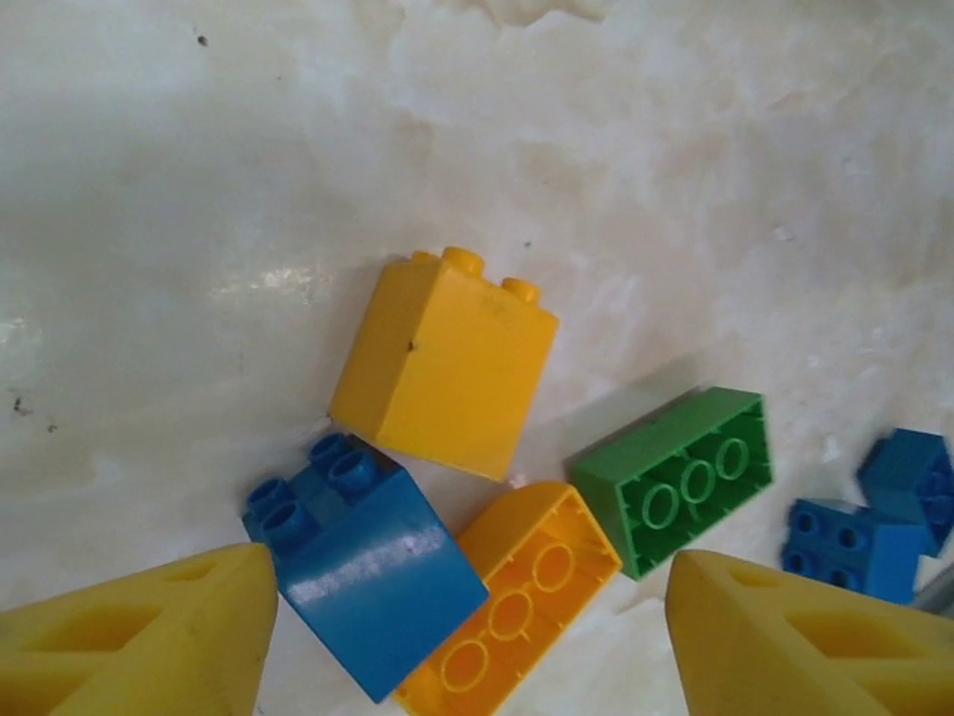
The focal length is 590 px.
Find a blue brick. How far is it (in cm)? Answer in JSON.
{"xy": [373, 575], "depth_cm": 11.3}
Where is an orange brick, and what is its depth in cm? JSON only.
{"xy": [522, 595], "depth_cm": 14.6}
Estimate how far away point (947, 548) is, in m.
0.311
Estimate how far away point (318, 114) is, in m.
0.130
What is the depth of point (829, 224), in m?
0.229
